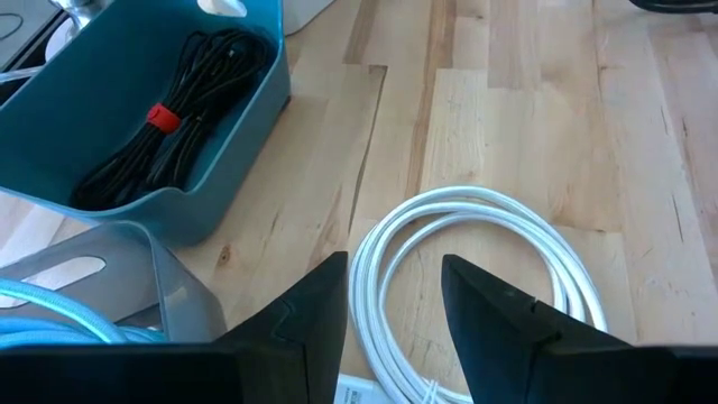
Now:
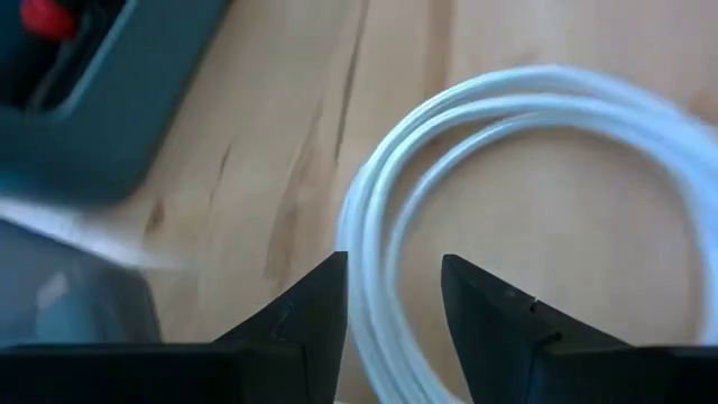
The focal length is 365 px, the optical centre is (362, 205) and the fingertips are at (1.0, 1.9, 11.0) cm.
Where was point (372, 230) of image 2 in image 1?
[373, 273]
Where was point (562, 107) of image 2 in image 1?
[485, 210]
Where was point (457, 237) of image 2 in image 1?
[422, 281]
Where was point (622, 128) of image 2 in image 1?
[514, 228]
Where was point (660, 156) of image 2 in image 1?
[536, 244]
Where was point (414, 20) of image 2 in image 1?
[402, 147]
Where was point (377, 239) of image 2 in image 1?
[376, 278]
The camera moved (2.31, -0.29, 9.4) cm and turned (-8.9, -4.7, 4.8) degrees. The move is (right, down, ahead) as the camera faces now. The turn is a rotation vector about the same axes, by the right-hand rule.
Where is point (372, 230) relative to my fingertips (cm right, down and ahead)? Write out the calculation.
Same point in image 1: (373, 273)
Lens distortion: small
With the camera's turn undone = (373, 273) rotated by (8.9, 4.7, -4.8) degrees = (406, 213)
Parallax in x = 406 − 372 = 34 px
Pixels from centre = 406 − 362 = 44 px
Depth = (focal length × move right − pixels from centre × move ahead) ÷ parallax = (365 × 2.31 − 44 × 9.4) ÷ 34 = (843.15 − 413.6) ÷ 34 = 429.55 ÷ 34 = 12.6 cm
Right of the camera = (x − centre x) × depth ÷ focal length = (372 − 362) × 12.6 ÷ 365 = 0.3 cm
Down from the camera = (y − centre y) × depth ÷ focal length = (230 − 205) × 12.6 ÷ 365 = 0.9 cm
Offset = (right, down, depth) − fingertips = (0.3, 0.9, 12.6) − (1.0, 1.9, 11.0) = (-0.7, -1.0, 1.6) cm
Between the fingers? no
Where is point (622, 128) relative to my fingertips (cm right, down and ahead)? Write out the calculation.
Same point in image 1: (514, 228)
Lens distortion: small
With the camera's turn undone = (514, 228) rotated by (8.9, 4.7, -4.8) degrees = (550, 156)
Parallax in x = 550 − 622 = -72 px
Pixels from centre = 550 − 362 = 188 px
Depth = (focal length × move right − pixels from centre × move ahead) ÷ parallax = (365 × 2.31 − 188 × 9.4) ÷ (-72) = (843.15 − 1767.2) ÷ (-72) = -924.05 ÷ (-72) = 12.8 cm
Right of the camera = (x − centre x) × depth ÷ focal length = (622 − 362) × 12.8 ÷ 365 = 9.1 cm
Down from the camera = (y − centre y) × depth ÷ focal length = (128 − 205) × 12.8 ÷ 365 = -2.7 cm
Offset = (right, down, depth) − fingertips = (9.1, -2.7, 12.8) − (1.0, 1.9, 11.0) = (8.1, -4.6, 1.8) cm
Between the fingers? no
